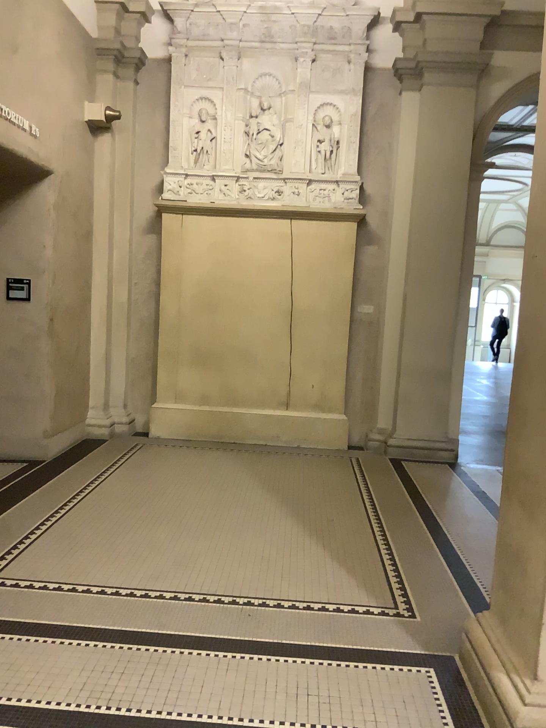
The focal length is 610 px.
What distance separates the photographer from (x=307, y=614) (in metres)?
3.15

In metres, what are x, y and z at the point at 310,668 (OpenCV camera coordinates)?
(0.17, 1.38, 2.68)

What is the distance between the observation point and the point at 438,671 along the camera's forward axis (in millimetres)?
2701

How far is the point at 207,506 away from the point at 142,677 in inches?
82.8

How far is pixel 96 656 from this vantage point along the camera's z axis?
2.69 m

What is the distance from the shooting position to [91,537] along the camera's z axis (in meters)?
3.93

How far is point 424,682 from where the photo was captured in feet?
8.58

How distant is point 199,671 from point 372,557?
5.26ft

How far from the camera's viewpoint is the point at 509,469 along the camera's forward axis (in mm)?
2613

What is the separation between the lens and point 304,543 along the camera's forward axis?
405 centimetres

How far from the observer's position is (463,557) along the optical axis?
13.1 ft

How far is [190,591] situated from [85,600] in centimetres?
55

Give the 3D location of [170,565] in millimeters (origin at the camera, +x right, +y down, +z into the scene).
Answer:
(-602, 1248, 3605)

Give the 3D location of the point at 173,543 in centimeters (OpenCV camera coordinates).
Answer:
(-64, 121, 393)

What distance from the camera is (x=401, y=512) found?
15.4 feet
